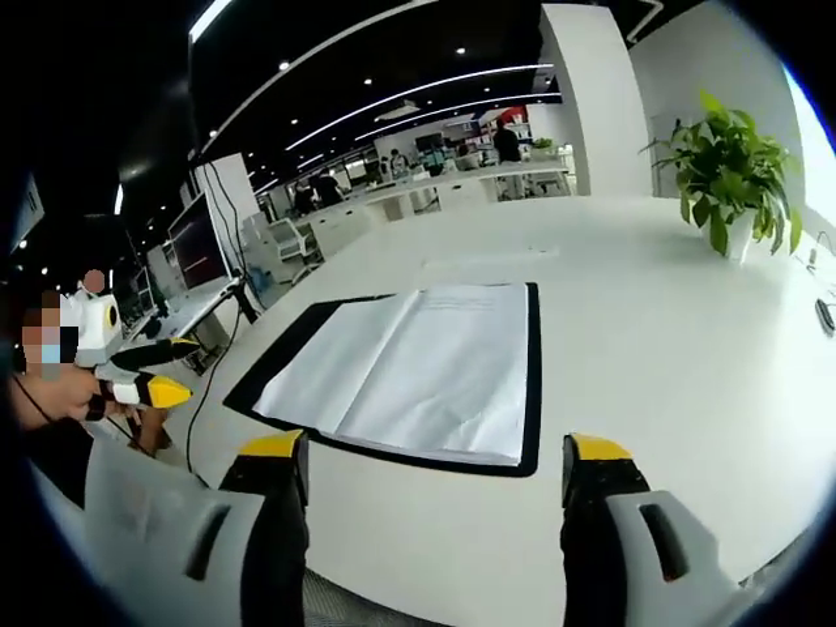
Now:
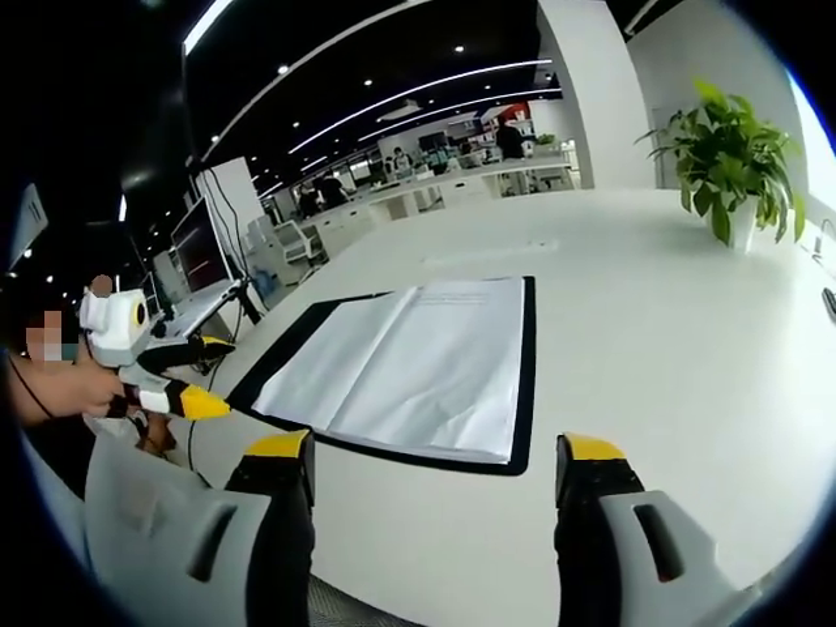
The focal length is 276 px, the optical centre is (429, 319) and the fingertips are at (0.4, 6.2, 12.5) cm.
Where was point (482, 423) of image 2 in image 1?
[494, 427]
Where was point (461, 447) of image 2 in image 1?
[474, 450]
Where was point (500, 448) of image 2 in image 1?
[512, 451]
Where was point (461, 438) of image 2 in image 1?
[474, 441]
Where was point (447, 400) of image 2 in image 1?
[457, 404]
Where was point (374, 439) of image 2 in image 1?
[385, 443]
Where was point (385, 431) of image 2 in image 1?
[397, 435]
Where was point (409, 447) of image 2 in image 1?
[421, 450]
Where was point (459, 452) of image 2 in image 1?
[471, 455]
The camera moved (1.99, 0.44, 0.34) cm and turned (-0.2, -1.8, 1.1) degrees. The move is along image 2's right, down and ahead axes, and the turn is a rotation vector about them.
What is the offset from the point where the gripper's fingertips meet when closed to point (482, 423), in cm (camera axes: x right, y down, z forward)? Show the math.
In image 1: (494, 427)
Lens distortion: too large to triangulate
Estimated depth: about 21.5 cm
Right of the camera: about 4.5 cm
Down from the camera: about 8.6 cm
Offset = (right, down, depth) - fingertips = (4.5, 8.6, 21.5) - (0.4, 6.2, 12.5) = (4.1, 2.4, 9.0) cm
Would closing now pinch that exact spot? no
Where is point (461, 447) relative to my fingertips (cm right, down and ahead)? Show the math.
In image 1: (474, 450)
Lens distortion: too large to triangulate
Estimated depth: about 20.3 cm
Right of the camera: about 2.6 cm
Down from the camera: about 10.2 cm
Offset = (right, down, depth) - fingertips = (2.6, 10.2, 20.3) - (0.4, 6.2, 12.5) = (2.2, 4.0, 7.8) cm
Would closing now pinch that exact spot? no
